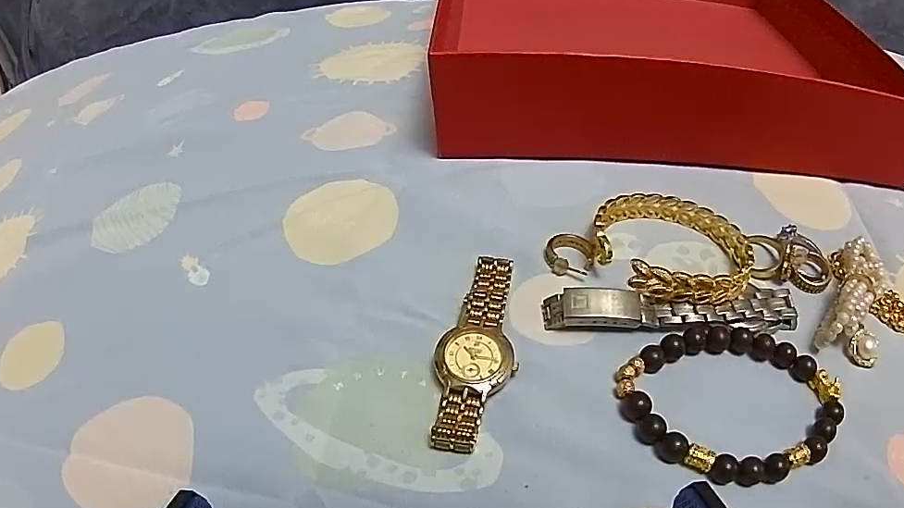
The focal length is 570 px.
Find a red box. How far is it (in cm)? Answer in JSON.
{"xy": [570, 55], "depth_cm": 19.2}
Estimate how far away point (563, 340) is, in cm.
17.3
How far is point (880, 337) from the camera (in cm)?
16.4
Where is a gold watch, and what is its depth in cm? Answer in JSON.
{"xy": [472, 355], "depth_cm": 16.3}
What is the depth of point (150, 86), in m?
0.323
